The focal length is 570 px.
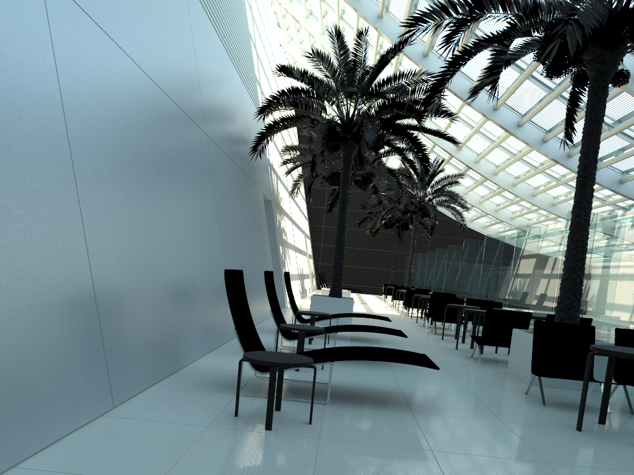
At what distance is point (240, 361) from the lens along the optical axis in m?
4.36

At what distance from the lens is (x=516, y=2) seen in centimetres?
800

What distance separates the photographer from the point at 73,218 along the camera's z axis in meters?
4.22

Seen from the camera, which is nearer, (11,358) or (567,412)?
(11,358)

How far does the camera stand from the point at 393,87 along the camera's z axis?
13.8m

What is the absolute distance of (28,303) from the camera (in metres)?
3.39

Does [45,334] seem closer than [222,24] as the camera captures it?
Yes

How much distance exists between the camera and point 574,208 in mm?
7837

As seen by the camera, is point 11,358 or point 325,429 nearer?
point 11,358

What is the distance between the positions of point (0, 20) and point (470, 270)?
1644 centimetres

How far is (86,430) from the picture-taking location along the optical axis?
3.64 m

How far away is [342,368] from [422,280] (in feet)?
76.2

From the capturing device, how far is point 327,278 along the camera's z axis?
1504 inches

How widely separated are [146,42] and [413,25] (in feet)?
11.1

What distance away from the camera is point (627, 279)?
28.1 ft

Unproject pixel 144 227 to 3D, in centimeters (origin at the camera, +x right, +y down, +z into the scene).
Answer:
(-172, -10, 572)

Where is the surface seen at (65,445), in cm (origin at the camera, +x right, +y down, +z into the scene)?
(-155, 127, 331)

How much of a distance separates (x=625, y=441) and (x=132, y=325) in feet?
14.5

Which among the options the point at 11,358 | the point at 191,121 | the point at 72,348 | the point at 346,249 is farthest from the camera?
the point at 346,249

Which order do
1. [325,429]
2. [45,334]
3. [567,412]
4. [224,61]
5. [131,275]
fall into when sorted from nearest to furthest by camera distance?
1. [45,334]
2. [325,429]
3. [131,275]
4. [567,412]
5. [224,61]

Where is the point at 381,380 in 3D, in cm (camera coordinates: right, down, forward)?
(77, 168, 654)

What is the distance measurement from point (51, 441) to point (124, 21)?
4515 mm

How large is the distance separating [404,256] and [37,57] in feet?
114
